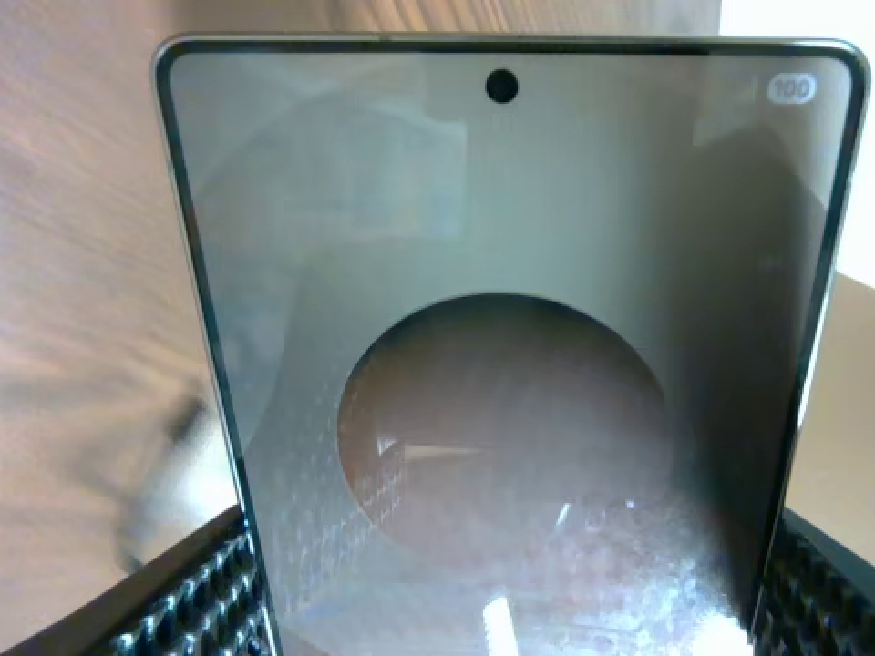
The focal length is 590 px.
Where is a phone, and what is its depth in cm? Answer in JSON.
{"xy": [511, 221], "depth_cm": 7.3}
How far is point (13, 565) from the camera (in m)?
0.266
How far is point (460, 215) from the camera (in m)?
0.073
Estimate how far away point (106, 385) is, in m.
0.257
